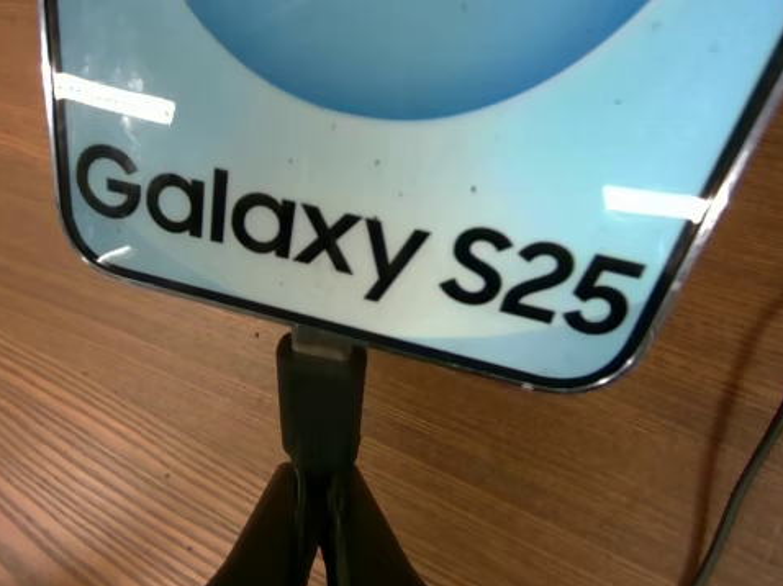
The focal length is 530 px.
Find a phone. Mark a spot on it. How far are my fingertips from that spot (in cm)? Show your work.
Where the fingertips would meet: pixel (317, 488), depth ≈ 9.5 cm
Phone: pixel (425, 177), depth ≈ 5.8 cm
Ahead = object depth − fingertip depth = 5.8 − 9.5 = -3.7 cm
Right of the fingertips ≈ 1.2 cm
Down from the fingertips ≈ -4.7 cm
Straight-line distance = √(ahead² + right² + down²) = √((-3.7)² + 1.2² + (-4.7)²) = 6.1 cm
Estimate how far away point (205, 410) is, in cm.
31.1
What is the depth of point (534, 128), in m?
0.057
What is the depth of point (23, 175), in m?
0.383
